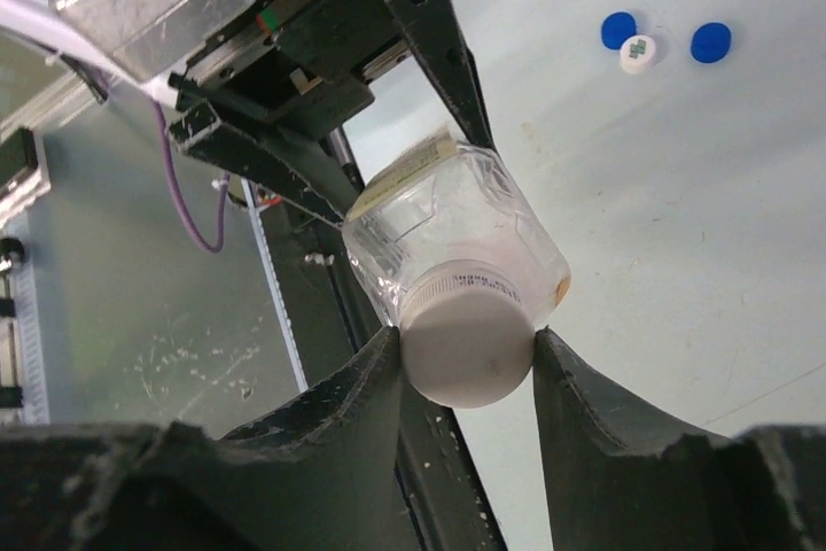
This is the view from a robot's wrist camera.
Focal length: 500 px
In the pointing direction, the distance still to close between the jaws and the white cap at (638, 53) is 0.329 m.
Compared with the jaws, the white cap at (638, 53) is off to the right.
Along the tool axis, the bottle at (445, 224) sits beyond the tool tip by 0.047 m.
